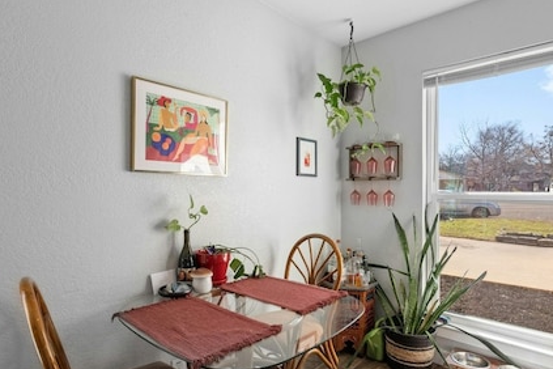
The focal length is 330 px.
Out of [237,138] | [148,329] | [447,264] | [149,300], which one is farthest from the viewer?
[447,264]

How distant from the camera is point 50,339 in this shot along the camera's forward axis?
1.14 meters

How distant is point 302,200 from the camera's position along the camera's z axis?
103 inches

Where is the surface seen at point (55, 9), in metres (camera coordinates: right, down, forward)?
(-0.94, -0.74, 1.40)

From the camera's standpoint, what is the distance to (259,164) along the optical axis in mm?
2270

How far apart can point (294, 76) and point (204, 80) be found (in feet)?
2.80

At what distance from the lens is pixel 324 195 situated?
2827 mm

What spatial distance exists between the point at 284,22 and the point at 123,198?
5.67 ft

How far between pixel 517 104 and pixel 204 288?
2.34m

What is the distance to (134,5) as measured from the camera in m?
1.65

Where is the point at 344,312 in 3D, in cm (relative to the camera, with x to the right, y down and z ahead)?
(31, 60, 152)

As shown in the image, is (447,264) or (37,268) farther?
(447,264)

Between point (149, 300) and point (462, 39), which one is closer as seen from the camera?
point (149, 300)

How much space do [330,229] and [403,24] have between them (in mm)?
1740

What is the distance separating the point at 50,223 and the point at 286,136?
161 centimetres

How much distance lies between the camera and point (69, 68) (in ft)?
4.71

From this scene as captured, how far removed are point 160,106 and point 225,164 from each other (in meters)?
0.51

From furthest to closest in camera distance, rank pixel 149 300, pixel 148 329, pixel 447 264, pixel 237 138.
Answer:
pixel 447 264
pixel 237 138
pixel 149 300
pixel 148 329

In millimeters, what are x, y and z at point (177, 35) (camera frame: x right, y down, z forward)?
(-549, -814, 1821)

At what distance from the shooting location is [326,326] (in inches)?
53.3

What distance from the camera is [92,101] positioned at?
1.50 metres

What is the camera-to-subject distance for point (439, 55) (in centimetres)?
247
